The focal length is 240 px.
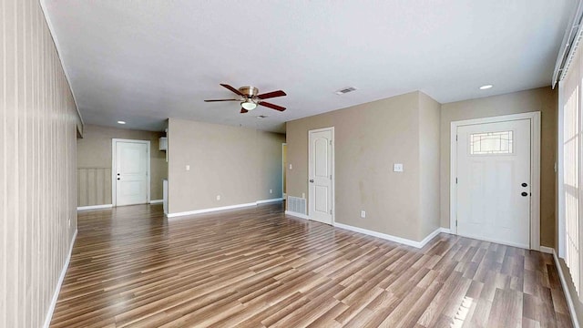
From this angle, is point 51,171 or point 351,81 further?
point 351,81

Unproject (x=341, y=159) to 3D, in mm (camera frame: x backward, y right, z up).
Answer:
(-4922, 1018, 84)

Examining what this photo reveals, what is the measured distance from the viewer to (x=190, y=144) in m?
6.16

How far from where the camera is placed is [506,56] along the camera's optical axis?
256cm

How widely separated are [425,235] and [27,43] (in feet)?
16.0

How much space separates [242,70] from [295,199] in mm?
3749

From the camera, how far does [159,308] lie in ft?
7.08

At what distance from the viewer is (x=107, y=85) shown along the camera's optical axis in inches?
133

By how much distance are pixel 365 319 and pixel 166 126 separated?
21.6ft

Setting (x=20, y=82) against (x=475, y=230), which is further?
(x=475, y=230)

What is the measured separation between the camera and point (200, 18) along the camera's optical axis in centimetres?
189

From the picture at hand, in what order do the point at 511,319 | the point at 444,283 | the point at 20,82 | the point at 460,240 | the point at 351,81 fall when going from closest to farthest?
the point at 20,82
the point at 511,319
the point at 444,283
the point at 351,81
the point at 460,240

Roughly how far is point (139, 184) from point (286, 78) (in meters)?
6.91

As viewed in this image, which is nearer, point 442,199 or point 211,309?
point 211,309

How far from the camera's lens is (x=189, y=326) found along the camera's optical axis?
192 cm

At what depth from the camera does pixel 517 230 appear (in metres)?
3.72

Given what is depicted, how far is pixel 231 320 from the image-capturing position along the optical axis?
2.00m

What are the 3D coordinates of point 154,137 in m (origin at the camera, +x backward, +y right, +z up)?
(-8.06, -4.60, 0.90)

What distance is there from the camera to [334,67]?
2.85m

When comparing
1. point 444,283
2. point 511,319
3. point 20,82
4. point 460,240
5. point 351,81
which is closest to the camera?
point 20,82

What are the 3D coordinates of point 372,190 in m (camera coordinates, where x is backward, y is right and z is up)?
(-4.36, 1.46, -0.49)

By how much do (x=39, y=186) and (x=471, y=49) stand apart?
3.91 meters

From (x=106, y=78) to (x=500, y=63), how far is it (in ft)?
15.8
